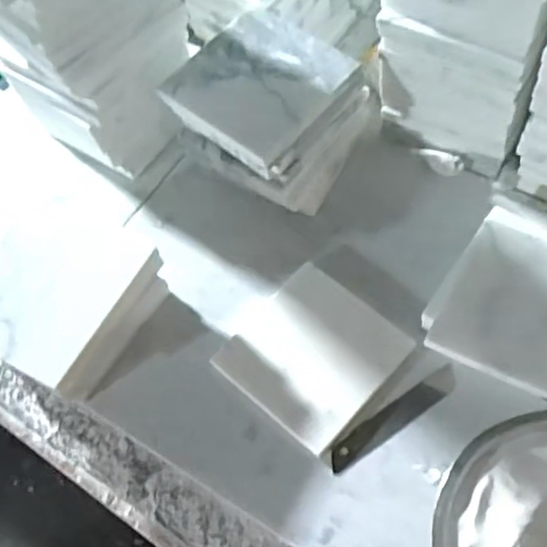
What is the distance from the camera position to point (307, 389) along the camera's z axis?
430 millimetres

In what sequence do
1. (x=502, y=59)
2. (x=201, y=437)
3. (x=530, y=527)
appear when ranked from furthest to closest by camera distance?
(x=201, y=437) > (x=502, y=59) > (x=530, y=527)

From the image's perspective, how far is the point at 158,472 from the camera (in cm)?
43.5

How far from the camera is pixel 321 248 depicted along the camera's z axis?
0.482 metres

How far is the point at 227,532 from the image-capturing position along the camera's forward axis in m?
0.409

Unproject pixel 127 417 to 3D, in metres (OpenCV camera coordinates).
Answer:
(-0.099, 0.100, 0.452)

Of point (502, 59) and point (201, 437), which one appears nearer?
point (502, 59)

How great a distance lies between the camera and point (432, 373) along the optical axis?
0.425m

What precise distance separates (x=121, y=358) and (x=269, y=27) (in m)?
0.254

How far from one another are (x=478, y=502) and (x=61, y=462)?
28.3 cm

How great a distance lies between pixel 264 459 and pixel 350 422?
61mm

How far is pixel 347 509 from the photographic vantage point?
39.6cm

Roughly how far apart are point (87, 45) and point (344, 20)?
24.4cm

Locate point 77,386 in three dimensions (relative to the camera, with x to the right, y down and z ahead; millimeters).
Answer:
(-123, 73, 421)

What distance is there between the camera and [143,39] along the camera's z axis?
46.4 cm

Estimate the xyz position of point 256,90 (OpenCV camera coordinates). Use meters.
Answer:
(-0.010, -0.121, 0.444)

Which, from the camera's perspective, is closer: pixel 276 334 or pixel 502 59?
pixel 502 59

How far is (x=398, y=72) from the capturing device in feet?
1.495

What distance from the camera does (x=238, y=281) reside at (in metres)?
0.477

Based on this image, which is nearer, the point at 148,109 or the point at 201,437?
the point at 201,437

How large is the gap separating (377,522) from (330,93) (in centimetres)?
27.8

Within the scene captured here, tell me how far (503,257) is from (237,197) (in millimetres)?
210

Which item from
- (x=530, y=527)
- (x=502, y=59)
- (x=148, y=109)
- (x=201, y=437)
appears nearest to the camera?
(x=530, y=527)
